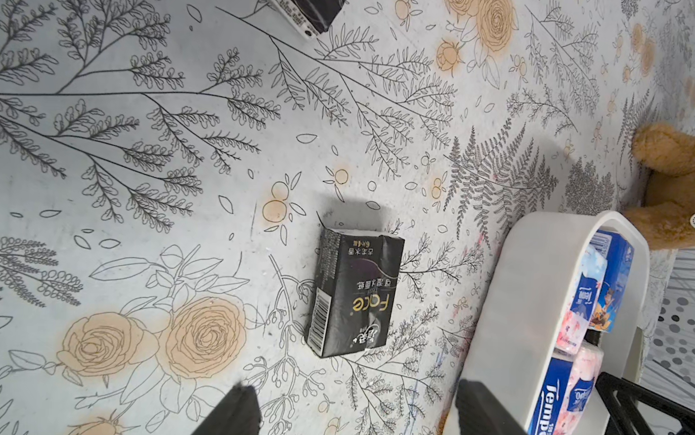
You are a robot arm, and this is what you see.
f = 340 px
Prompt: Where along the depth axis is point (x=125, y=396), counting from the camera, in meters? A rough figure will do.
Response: 0.15 m

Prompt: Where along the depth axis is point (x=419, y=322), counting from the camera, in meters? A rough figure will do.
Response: 0.25 m

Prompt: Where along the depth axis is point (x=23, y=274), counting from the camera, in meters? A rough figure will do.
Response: 0.13 m

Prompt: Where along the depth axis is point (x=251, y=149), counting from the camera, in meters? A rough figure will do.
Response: 0.16 m

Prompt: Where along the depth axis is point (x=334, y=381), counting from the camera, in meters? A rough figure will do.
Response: 0.22 m

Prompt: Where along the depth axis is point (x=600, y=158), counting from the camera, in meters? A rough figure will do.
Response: 0.37 m

